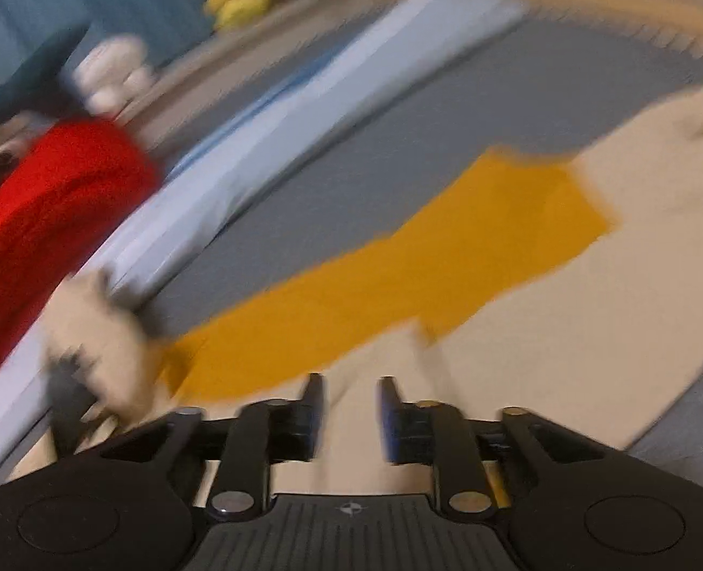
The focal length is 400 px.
Distance of the spot at pixel (x=201, y=105) from the lens?

1013 mm.

How much distance separates the camera from the spot at pixel (x=164, y=378)?

327 mm.

From this vantage point, how far off is the spot at pixel (x=292, y=42)?

1024 mm.

Compared with the spot at pixel (x=608, y=197), is the spot at pixel (x=266, y=165) closer to the camera?

No.

